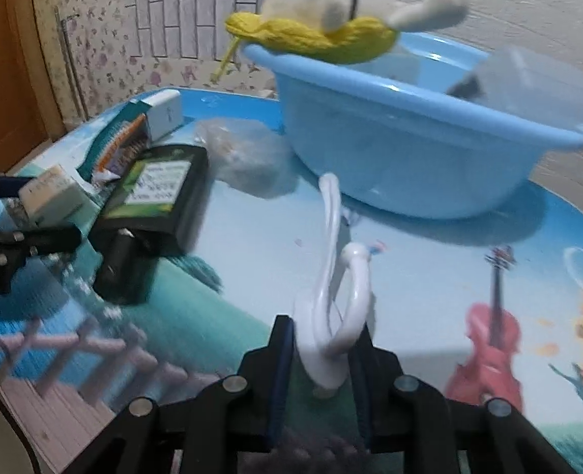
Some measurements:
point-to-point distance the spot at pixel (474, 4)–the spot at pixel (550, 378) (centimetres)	67.1
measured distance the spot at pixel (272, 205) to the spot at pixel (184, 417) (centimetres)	14.7
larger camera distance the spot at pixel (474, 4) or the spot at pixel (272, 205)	spot at pixel (474, 4)
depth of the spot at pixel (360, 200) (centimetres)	18.6
